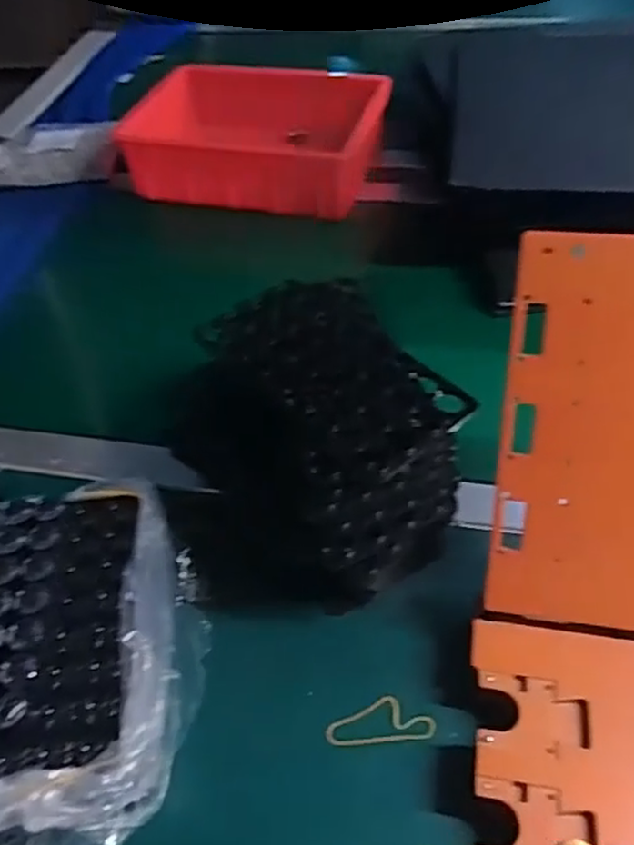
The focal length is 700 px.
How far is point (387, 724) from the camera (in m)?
0.45
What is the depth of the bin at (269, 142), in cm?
85.6
